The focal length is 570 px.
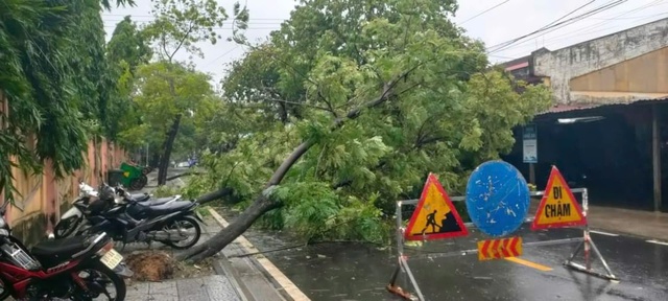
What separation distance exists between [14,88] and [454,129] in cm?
891

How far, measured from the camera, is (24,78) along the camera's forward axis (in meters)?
4.87

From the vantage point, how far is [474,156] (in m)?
13.3

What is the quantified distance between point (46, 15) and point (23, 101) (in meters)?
1.28

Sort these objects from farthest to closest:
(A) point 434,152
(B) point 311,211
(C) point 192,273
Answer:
1. (A) point 434,152
2. (B) point 311,211
3. (C) point 192,273

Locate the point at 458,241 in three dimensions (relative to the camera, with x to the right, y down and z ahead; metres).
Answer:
(2.20, 1.61, 10.14)

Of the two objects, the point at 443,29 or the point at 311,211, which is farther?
the point at 443,29

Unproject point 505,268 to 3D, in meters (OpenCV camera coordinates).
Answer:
(2.33, 1.59, 7.78)

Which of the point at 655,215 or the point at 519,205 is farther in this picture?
the point at 655,215

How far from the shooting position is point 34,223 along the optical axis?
30.6 ft

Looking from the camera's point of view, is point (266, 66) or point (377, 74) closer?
point (377, 74)

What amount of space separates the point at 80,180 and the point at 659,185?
1449 cm

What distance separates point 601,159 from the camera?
16422 mm

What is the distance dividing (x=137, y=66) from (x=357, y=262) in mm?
20971

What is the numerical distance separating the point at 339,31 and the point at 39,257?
1743 cm

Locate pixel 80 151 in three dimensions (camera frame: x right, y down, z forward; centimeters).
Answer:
(-305, 1, 691)

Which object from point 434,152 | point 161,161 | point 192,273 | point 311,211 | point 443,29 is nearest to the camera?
point 192,273

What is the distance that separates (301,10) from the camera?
2375 centimetres

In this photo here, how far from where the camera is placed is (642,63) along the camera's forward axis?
23.3 m

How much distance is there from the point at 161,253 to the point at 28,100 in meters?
3.34

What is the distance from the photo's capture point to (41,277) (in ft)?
17.9

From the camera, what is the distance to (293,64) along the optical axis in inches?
818

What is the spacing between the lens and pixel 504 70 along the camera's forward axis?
1480 centimetres
